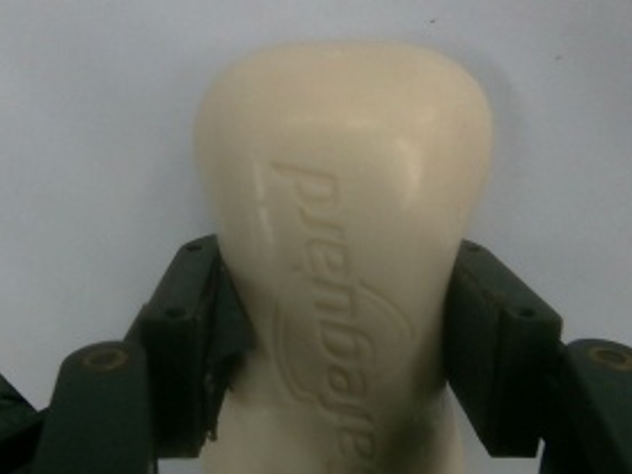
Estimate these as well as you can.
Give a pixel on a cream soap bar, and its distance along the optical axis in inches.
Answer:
x=346, y=250, 3.1 inches
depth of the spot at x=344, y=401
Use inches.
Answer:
Looks like 3.2 inches.
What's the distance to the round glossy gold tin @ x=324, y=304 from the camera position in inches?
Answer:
I can't find the round glossy gold tin in this picture.
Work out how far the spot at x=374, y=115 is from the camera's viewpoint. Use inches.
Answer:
3.0 inches, roughly.
